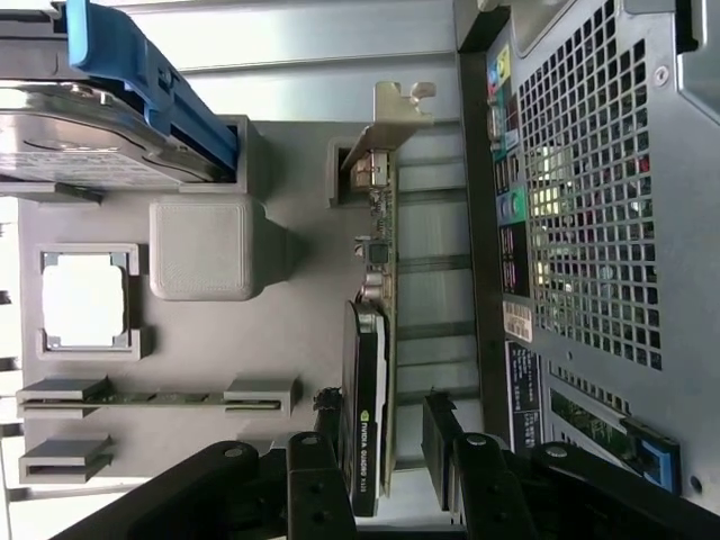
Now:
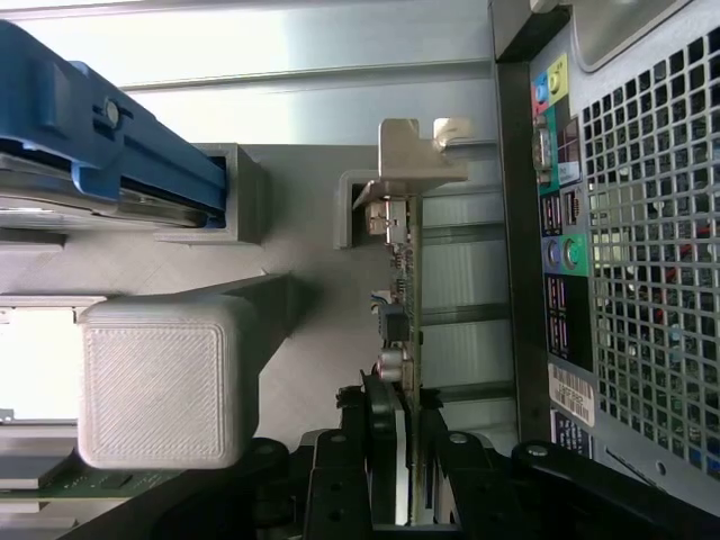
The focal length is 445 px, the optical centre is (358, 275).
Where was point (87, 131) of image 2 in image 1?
[155, 84]
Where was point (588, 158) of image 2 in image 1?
[523, 125]
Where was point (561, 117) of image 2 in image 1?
[507, 95]
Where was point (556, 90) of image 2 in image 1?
[502, 74]
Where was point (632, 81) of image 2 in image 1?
[546, 62]
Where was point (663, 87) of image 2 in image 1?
[562, 64]
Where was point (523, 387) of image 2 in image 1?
[482, 323]
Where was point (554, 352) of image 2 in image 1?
[506, 291]
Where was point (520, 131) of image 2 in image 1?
[478, 109]
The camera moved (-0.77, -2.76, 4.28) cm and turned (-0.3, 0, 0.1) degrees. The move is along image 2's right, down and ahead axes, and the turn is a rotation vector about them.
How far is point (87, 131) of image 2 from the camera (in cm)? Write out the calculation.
Match in image 1: (155, 84)
Lens distortion: small
With the camera's turn undone = (155, 84) rotated by (0.3, 0, -0.1) degrees = (154, 82)
Shift in x = 154 - 87 = 67 px
Pixels from centre = 154 - 358 = -204 px
Depth = (focal length * move right - pixels from centre * move ahead) / shift = (445 * (-0.77) - (-204) * 4.28) / 67 = (-342.65 - (-873.12)) / 67 = 530.47 / 67 = 7.9 cm
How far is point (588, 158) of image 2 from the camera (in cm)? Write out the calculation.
Match in image 1: (523, 125)
Lens distortion: small
With the camera's turn undone = (523, 125) rotated by (0.3, 0, -0.1) degrees = (523, 122)
Shift in x = 523 - 588 = -65 px
Pixels from centre = 523 - 358 = 165 px
Depth = (focal length * move right - pixels from centre * move ahead) / shift = (445 * (-0.77) - 165 * 4.28) / (-65) = (-342.65 - 706.2) / (-65) = -1048.85 / (-65) = 16.1 cm
